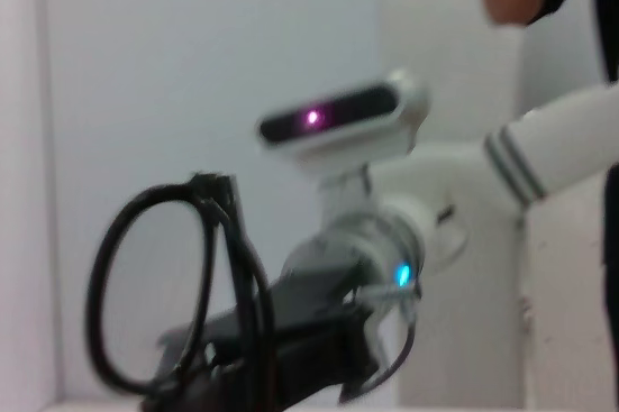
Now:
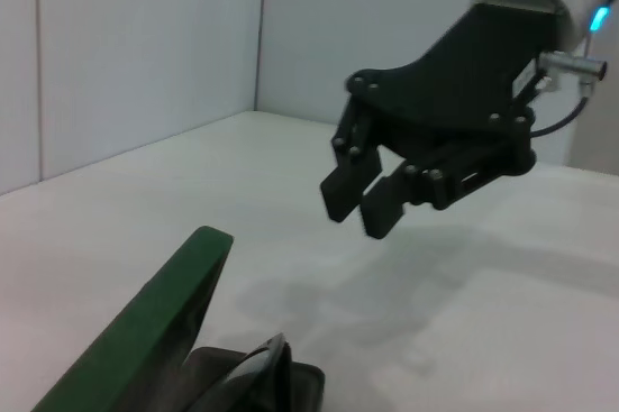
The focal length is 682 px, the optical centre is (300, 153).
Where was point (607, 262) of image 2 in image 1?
out of view
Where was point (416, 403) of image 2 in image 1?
out of view
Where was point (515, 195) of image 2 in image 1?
out of view
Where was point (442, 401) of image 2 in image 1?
out of view
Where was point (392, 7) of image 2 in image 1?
[194, 272]
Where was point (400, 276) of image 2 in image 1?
out of view
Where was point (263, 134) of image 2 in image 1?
out of view
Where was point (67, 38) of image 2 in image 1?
out of view
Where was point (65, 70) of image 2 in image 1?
out of view
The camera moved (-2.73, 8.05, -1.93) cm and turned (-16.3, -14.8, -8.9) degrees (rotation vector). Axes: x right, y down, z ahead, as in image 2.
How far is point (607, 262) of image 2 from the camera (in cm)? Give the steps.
Same point in image 1: out of view, so can't triangulate
Depth by eye ≈ 52.1 cm
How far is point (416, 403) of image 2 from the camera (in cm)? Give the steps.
Same point in image 1: out of view, so can't triangulate
Depth by eye ≈ 33.0 cm
